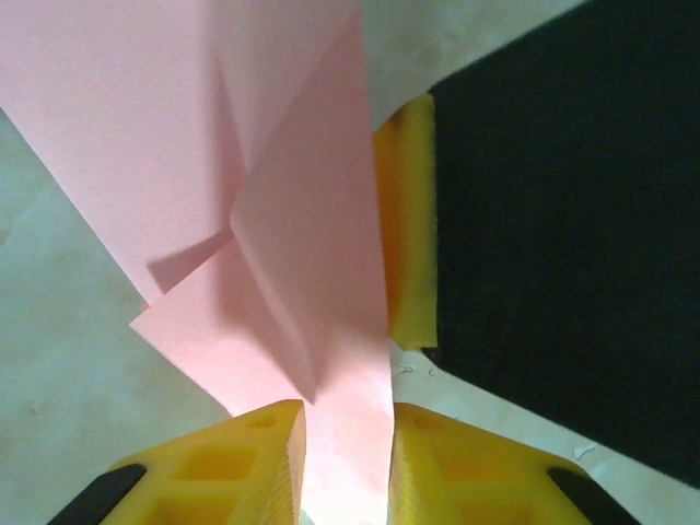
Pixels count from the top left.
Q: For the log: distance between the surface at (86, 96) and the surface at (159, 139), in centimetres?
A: Close to 2.0 cm.
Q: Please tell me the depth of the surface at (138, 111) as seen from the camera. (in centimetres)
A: I'd say 10.8 cm.
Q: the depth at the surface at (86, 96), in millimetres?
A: The surface at (86, 96) sits about 106 mm away.
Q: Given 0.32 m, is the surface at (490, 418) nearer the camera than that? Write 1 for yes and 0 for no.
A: 1
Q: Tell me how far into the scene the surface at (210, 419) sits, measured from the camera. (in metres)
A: I'd estimate 0.113 m.
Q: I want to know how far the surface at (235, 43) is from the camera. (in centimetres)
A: The surface at (235, 43) sits about 11.4 cm away.
